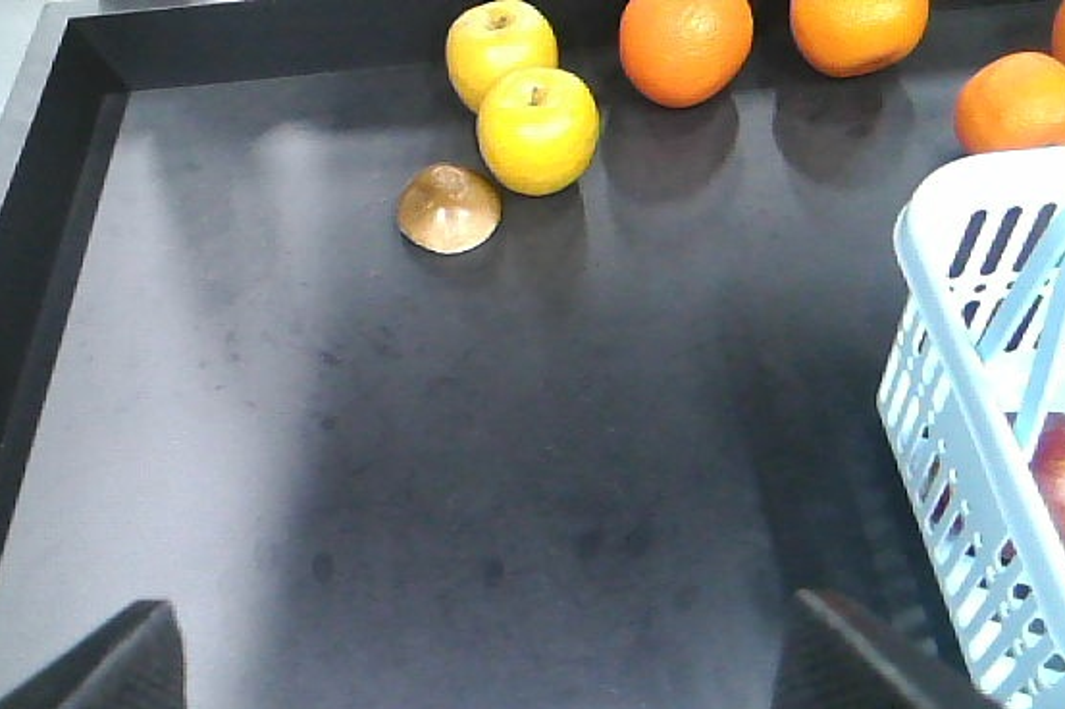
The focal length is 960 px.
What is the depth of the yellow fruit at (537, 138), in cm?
60.5
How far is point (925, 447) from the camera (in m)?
0.459
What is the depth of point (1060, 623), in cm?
32.3
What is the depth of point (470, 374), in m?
0.570
